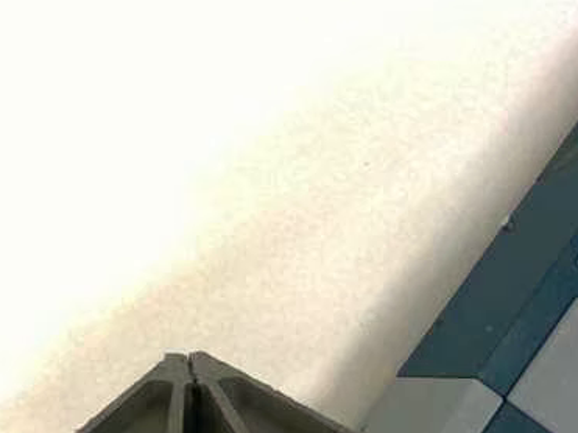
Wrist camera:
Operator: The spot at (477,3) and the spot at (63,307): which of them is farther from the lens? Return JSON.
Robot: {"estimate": "spot at (477,3)"}
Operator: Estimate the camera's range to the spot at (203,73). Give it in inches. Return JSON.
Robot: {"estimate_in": 12.4}
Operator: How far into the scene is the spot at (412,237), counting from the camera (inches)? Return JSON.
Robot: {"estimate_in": 12.3}
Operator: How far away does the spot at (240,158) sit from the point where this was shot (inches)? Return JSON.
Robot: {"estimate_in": 12.1}
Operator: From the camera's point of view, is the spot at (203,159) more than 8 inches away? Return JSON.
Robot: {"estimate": true}
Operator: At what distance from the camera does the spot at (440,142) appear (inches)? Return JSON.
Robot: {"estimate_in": 12.8}
